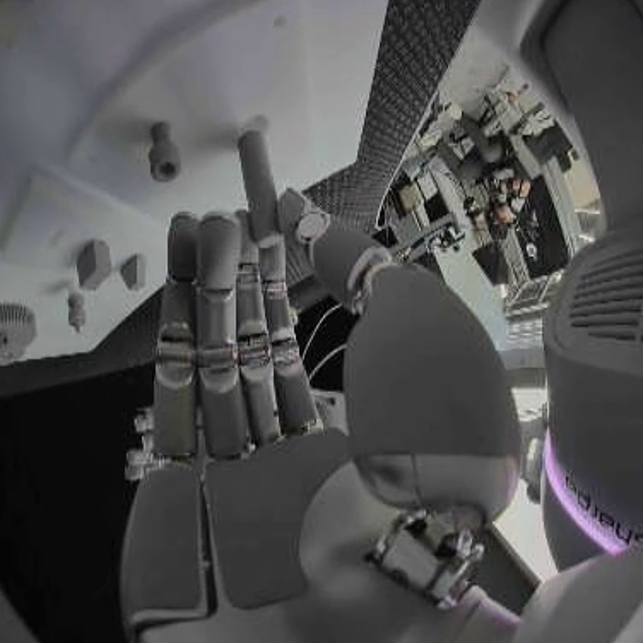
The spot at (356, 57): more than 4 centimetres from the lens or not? yes
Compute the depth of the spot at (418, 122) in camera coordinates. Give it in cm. 19.6 centimetres
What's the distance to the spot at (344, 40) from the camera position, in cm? 8.0 centimetres
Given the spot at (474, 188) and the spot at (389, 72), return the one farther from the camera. the spot at (474, 188)
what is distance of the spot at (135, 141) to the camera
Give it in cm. 6.8 centimetres
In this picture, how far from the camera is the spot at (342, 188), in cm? 25.8 centimetres
